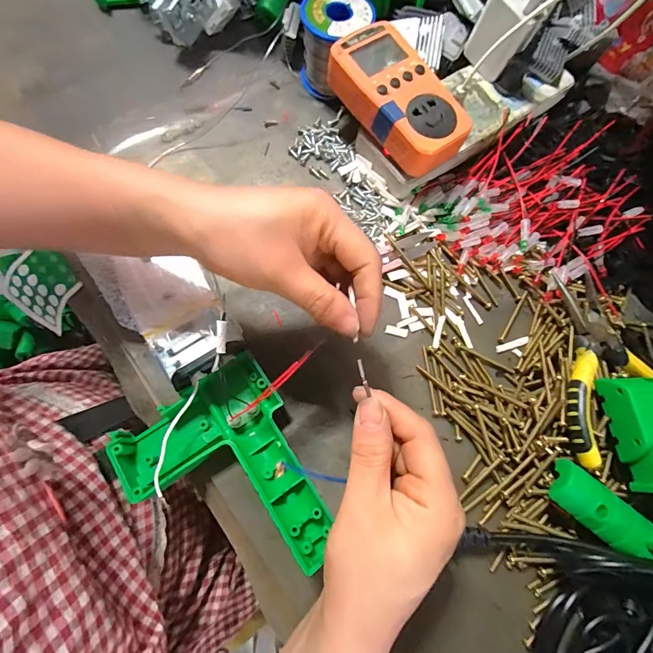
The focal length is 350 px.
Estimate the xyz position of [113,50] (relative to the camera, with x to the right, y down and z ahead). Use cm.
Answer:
(-22.5, -29.2, 37.4)

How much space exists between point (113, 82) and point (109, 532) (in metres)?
0.413

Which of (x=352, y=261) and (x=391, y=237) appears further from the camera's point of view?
(x=391, y=237)

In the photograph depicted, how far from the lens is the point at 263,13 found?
0.363 meters

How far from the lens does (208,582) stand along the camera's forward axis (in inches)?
13.23

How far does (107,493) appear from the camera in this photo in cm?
25.6

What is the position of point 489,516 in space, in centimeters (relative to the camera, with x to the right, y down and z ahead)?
(12.6, 14.6, 27.3)

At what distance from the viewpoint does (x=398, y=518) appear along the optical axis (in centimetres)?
16.5

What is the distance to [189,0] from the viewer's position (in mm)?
334

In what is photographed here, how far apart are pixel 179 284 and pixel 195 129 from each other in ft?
0.556

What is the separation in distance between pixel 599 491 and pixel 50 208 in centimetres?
38.5

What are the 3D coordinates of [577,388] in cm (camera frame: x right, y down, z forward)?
(18.8, 4.6, 26.4)

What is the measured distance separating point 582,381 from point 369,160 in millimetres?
258

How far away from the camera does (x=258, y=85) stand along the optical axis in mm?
361

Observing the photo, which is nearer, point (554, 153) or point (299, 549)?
point (299, 549)

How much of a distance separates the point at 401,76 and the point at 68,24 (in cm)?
36.0

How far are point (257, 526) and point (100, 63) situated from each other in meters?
0.469

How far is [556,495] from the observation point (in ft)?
0.792

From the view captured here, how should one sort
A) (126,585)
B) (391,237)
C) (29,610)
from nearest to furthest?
(29,610) < (126,585) < (391,237)

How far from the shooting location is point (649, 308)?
1.085ft

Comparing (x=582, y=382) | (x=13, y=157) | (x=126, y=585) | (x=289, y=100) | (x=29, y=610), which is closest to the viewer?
(x=29, y=610)

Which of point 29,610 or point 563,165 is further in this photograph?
point 563,165

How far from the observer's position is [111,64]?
36.6 cm
